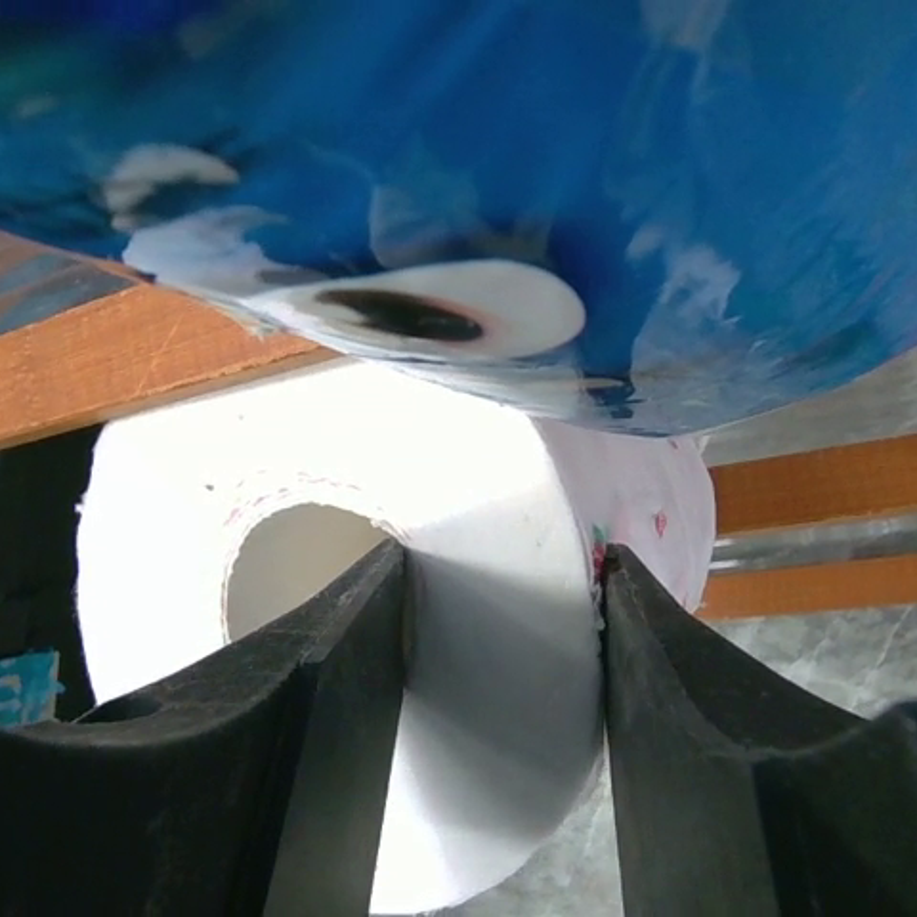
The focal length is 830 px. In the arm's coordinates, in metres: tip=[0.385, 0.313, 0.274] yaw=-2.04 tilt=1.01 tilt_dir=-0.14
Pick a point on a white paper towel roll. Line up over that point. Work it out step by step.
White paper towel roll: pixel (258, 482)
Where the gripper would land: (502, 558)
Offset right in the picture ~ -0.034 m
Offset up in the picture ~ 0.013 m
Picture right, in the arm's axes = (cos(yaw), sin(yaw)) = (cos(-2.04), sin(-2.04)) = (-0.452, -0.892)
Picture up, in the arm's axes = (-sin(yaw), cos(yaw)) = (0.892, -0.452)
Move = offset right * picture right + offset up * picture up = -0.034 * (-0.452, -0.892) + 0.013 * (0.892, -0.452) = (0.027, 0.024) m
Goal = tip + move = (0.385, 0.313) + (0.027, 0.024) = (0.412, 0.337) m
Distance to move = sqrt(0.027**2 + 0.024**2) = 0.036 m
Lined up already (within 0.02 m)? 0.036 >= 0.02, so no
